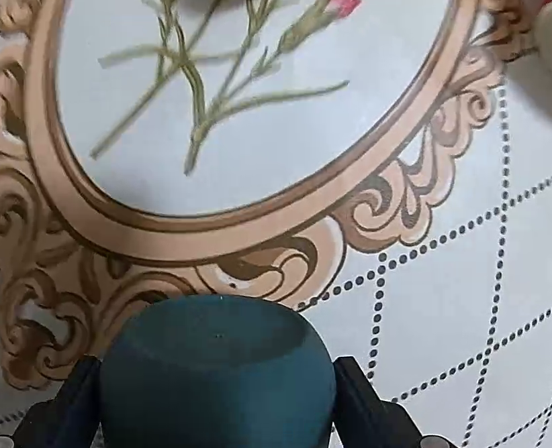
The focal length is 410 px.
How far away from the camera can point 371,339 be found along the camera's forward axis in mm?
161

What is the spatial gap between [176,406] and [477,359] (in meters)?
0.145

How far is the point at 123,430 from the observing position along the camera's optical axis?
83 millimetres

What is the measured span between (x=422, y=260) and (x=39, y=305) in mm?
158

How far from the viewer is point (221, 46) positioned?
14.8 centimetres

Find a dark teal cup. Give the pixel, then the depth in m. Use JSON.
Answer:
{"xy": [218, 444], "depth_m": 0.079}

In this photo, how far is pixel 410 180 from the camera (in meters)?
0.158

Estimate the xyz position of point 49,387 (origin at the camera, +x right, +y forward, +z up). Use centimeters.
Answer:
(-9.7, 15.0, -7.1)

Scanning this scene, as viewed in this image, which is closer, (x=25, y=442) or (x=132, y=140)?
(x=25, y=442)

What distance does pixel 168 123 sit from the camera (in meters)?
0.148

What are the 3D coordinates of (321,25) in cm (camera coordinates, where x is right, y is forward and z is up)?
(2.0, 15.1, 7.9)

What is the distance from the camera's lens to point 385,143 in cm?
15.6

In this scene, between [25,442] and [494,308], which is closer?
[25,442]

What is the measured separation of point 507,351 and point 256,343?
13.9 cm

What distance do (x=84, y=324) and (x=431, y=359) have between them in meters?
0.147

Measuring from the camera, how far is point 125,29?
0.143 meters

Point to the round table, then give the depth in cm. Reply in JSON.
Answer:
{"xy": [520, 284], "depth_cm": 16.6}

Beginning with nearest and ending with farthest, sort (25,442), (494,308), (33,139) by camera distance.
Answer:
(25,442), (33,139), (494,308)

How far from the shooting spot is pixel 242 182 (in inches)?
5.99
